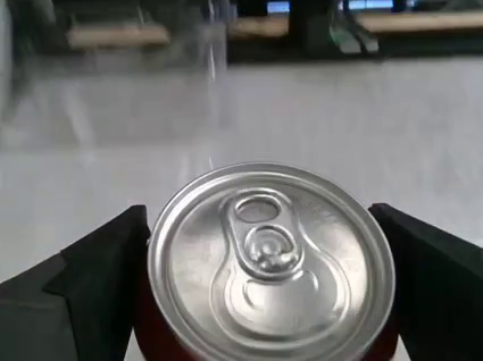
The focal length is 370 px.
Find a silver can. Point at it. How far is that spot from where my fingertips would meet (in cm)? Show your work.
Where the fingertips would meet: pixel (259, 221), depth ≈ 10.9 cm
Silver can: pixel (272, 270), depth ≈ 7.7 cm
Forward = object depth − fingertip depth = 7.7 − 10.9 = -3.2 cm
Right of the fingertips ≈ 0.0 cm
Down from the fingertips ≈ 0.5 cm
Distance = √(forward² + right² + down²) = √((-3.2)² + 0.0² + 0.5²) = 3.2 cm
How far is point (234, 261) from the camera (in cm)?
7.9
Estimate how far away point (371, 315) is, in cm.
7.2
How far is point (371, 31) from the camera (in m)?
0.548
